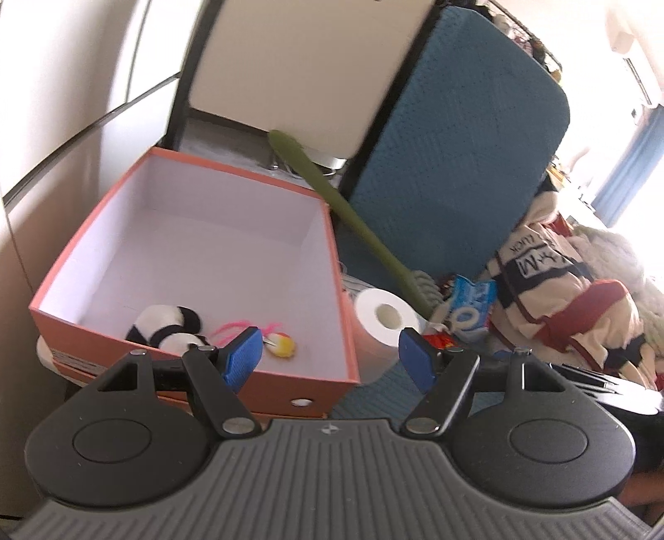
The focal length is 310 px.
[request] The spot at (351, 261) further away than the box at (348, 332)? True or false?
[reply] true
[request] From this vantage point, how far off is the panda toy at (166, 326)?
[reply] about 297 millimeters
[request] Range to the spot at (379, 222)?
[reply] about 540 millimeters
[request] Quick one: the spot at (154, 168) or the spot at (158, 66), which is farther out from the camera?
[reply] the spot at (158, 66)
[request] how far away is the box at (348, 332) from the spot at (351, 261)
[reply] about 262 millimeters
[request] How far is the spot at (530, 127) from where the picture was taken?
[reply] about 449 millimeters
